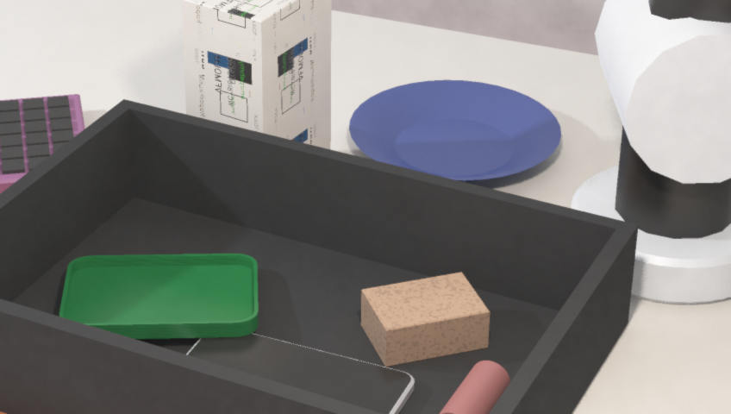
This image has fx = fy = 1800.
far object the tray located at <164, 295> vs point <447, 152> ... Point <447, 152>.
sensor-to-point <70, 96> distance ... 1.41 m.
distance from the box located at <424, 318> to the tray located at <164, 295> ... 0.18 m.
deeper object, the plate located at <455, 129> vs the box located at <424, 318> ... The plate.
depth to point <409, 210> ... 1.20 m.
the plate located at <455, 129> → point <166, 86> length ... 0.24 m.
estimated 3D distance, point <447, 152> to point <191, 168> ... 0.21 m.
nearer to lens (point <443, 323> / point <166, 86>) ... Point <443, 323>.
